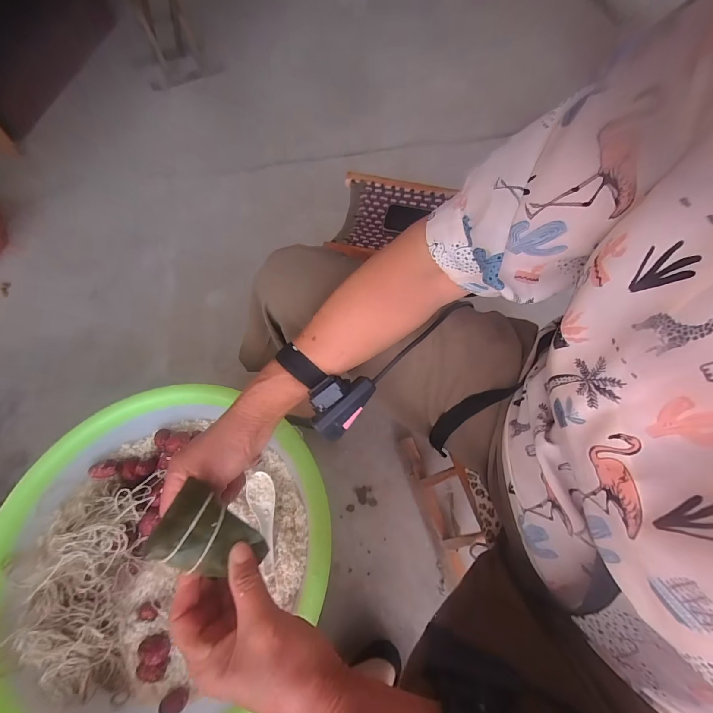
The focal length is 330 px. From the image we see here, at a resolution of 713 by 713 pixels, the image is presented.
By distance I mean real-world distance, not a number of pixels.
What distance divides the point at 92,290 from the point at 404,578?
124.1cm

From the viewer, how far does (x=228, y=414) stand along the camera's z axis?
0.991ft

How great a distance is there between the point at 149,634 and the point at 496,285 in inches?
20.03

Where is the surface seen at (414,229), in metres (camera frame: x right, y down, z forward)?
(0.052, -0.114, 0.299)

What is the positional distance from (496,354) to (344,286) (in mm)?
190

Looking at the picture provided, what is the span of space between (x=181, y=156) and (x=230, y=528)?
87.42 inches

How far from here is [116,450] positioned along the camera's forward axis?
465 millimetres

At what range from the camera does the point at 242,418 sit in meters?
0.300

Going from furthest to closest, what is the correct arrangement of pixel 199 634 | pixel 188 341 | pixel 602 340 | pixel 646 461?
1. pixel 188 341
2. pixel 199 634
3. pixel 602 340
4. pixel 646 461

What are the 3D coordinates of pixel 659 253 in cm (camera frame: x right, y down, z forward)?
(16.3, -5.5, 17.9)

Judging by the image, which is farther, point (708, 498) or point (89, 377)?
point (89, 377)

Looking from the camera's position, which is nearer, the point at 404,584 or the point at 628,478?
the point at 628,478

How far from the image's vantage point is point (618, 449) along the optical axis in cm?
20.2

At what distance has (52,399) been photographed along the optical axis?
83.7 centimetres

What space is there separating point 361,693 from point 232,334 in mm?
1010

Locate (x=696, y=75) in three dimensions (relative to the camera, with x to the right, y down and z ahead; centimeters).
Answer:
(14.8, -12.2, 14.4)

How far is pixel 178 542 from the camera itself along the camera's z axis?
241 mm

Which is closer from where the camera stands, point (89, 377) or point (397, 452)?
point (397, 452)

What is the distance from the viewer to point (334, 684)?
219 millimetres

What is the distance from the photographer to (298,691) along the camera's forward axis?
0.690 feet

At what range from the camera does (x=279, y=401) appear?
311 millimetres

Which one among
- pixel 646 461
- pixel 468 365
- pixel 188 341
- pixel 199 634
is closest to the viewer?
pixel 646 461

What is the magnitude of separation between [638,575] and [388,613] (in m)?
0.591
